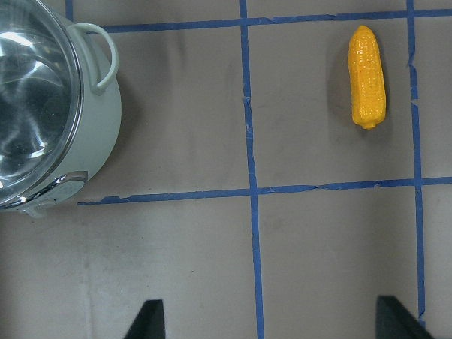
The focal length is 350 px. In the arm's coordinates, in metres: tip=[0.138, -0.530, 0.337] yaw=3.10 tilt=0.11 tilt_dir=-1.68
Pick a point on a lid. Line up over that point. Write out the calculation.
Lid: at (39, 65)
Going straight down, the gripper lands at: (249, 225)
Error right in the image ≈ -0.237 m
Error up in the image ≈ 0.195 m
Image right, in the arm's axes = (cos(yaw), sin(yaw)) = (cos(3.10), sin(3.10)) = (-0.999, 0.042)
Image up, in the arm's axes = (-sin(yaw), cos(yaw)) = (-0.042, -0.999)
Move = error right × image right + error up × image up = -0.237 × (-0.999, 0.042) + 0.195 × (-0.042, -0.999) = (0.229, -0.205) m
Target = tip + move = (0.138, -0.530) + (0.229, -0.205) = (0.367, -0.735) m
Length of the move = √(0.229² + (-0.205)²) = 0.307 m
Lined up to begin with (within 0.02 m)? 0.307 ≥ 0.02, so no
